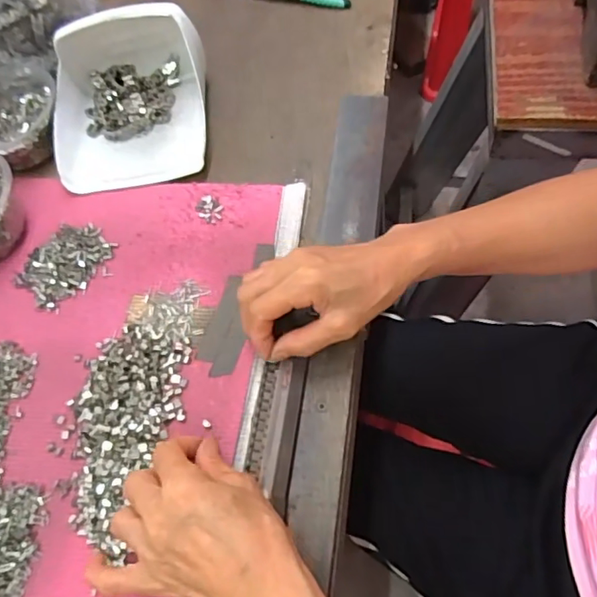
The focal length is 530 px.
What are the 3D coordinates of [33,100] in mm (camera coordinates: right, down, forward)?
(-278, -209, 554)

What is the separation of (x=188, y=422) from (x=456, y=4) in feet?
4.080

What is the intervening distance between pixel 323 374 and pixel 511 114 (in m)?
0.352

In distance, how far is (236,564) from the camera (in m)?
0.294

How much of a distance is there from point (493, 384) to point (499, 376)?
0.039ft

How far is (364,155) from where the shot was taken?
0.497m

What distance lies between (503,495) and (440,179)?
28.87 inches

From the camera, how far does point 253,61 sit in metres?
0.591

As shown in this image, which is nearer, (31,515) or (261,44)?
(31,515)

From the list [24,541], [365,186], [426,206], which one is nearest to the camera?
[24,541]

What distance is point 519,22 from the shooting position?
1.975ft

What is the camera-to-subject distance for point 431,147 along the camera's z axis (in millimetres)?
1011

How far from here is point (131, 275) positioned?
47.2 cm

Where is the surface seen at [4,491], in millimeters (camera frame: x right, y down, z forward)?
(-215, 141, 402)

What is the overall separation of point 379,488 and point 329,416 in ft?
0.793

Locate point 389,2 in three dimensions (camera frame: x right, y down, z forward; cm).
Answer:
(10.5, -34.0, 58.7)

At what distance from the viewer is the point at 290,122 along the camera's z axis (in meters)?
0.541

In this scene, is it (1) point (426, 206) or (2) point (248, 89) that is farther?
(1) point (426, 206)

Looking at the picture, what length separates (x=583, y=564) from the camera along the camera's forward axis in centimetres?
40.6

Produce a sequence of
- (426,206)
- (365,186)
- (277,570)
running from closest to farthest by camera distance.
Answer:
1. (277,570)
2. (365,186)
3. (426,206)

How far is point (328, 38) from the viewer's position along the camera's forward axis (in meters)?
0.591

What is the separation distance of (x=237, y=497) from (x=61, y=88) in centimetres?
46.6

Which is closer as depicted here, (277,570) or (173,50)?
(277,570)
